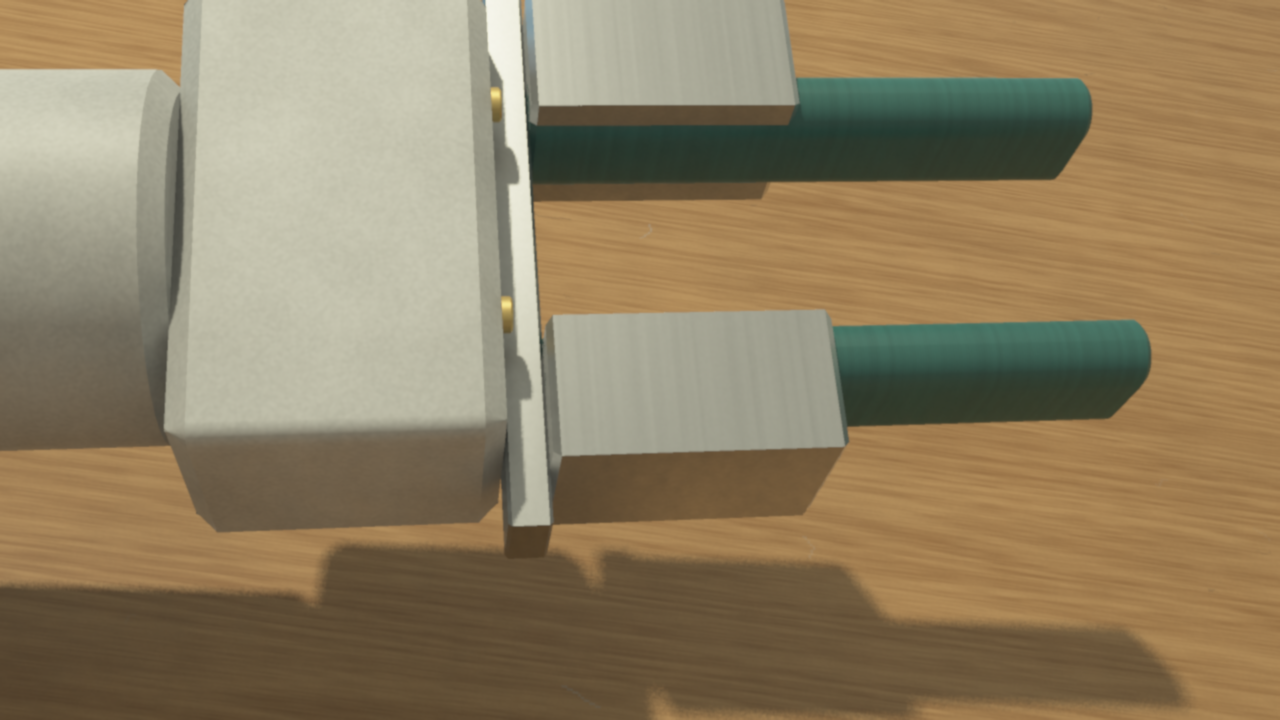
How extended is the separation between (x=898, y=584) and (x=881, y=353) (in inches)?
3.98

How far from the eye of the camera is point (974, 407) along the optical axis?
23.4cm

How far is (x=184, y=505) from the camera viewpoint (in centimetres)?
29.9

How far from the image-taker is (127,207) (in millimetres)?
203

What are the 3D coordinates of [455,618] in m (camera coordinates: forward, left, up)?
(0.288, 0.033, -0.047)

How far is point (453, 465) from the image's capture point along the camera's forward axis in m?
0.213

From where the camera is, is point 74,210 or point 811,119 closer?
point 74,210

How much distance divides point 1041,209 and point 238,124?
27.4 centimetres

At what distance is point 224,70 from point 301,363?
0.153 feet

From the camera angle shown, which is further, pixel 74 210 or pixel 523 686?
pixel 523 686

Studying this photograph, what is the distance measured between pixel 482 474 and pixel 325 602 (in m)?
0.082

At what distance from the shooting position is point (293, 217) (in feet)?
0.700

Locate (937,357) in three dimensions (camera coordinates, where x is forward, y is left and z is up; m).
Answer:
(0.225, -0.042, 0.000)

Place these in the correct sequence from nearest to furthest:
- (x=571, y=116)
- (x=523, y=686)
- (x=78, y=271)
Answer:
(x=78, y=271) < (x=571, y=116) < (x=523, y=686)

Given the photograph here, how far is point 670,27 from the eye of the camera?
240mm

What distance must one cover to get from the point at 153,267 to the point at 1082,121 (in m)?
0.141

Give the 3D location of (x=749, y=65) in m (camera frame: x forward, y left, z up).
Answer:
(0.239, -0.016, 0.044)

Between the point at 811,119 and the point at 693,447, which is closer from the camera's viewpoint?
the point at 693,447

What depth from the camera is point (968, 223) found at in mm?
425

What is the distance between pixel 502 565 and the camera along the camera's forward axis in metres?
0.300

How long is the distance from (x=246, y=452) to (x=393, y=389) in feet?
0.066

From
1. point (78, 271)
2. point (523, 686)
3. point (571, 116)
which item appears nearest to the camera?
point (78, 271)

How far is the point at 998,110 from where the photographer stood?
24.6 cm
